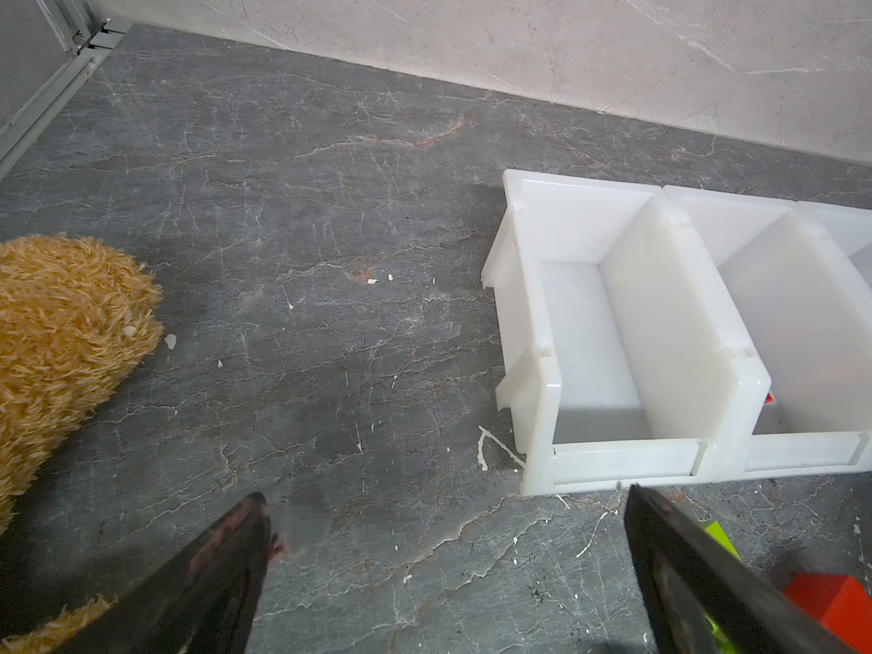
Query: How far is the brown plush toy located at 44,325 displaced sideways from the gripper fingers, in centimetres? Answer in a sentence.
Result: To be in line with the brown plush toy located at 44,325, the fingertips should slide 16.0 cm left.
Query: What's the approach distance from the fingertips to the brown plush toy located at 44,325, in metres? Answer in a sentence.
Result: For the fingertips to be even with the brown plush toy located at 44,325, the arm must advance 0.064 m.
